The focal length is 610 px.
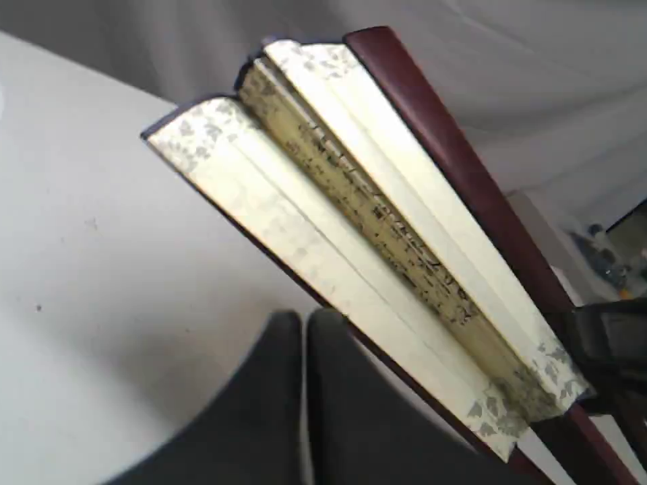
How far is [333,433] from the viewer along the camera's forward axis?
0.075 m

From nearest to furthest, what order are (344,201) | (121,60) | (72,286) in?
(344,201) → (72,286) → (121,60)

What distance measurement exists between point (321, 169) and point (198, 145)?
1.82 inches

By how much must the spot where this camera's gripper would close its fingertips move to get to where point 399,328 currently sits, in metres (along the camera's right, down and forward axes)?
(0.032, 0.010, 0.109)

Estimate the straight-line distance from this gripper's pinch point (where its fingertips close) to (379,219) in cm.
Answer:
11.2

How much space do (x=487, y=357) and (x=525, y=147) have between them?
5.555 ft

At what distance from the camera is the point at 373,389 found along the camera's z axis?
8.7cm

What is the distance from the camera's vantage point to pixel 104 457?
25.2 cm

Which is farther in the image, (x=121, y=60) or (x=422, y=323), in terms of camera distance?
(x=121, y=60)

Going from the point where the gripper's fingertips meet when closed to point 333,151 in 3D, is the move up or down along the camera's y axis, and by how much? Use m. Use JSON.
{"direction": "up", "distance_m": 0.056}

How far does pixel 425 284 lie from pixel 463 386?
0.135 ft

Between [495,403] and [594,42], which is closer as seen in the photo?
[495,403]

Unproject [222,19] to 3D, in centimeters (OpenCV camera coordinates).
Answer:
(-21.3, -47.2, 125.9)

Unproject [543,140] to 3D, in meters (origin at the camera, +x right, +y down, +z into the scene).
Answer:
(0.646, -0.302, 1.810)

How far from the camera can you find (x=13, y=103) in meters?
0.352

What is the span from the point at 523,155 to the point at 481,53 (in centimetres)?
42.6

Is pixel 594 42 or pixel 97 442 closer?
pixel 97 442

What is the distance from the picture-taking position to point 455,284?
8.95 inches

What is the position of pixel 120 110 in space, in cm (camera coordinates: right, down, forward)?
(-14.2, -9.2, 41.6)

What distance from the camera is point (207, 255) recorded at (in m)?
0.372

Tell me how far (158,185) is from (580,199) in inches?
76.65

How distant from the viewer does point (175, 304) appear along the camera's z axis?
1.075 feet

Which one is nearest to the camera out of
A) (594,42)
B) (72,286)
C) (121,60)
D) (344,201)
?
(344,201)

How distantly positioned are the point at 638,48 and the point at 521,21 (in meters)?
0.392

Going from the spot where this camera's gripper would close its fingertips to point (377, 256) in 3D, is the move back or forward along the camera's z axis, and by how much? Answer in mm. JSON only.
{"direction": "forward", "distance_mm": 112}

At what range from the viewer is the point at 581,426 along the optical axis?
0.238m

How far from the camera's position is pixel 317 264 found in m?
0.224
